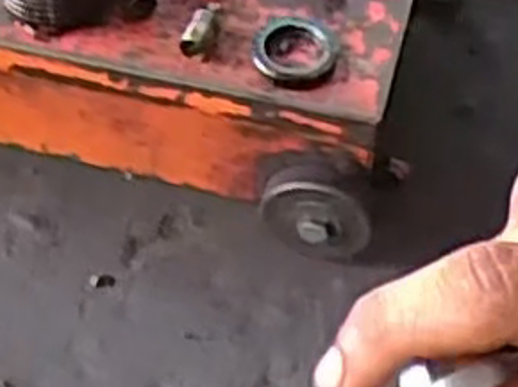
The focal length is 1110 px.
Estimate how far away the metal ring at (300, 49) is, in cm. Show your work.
Edges: (252, 53), (339, 53)
Real span ≈ 2.8 cm
Apparent span = 339 − 252 = 87 px
Depth = focal length × real span / apparent span = 1110 × 2.8 / 87 = 35.7 cm
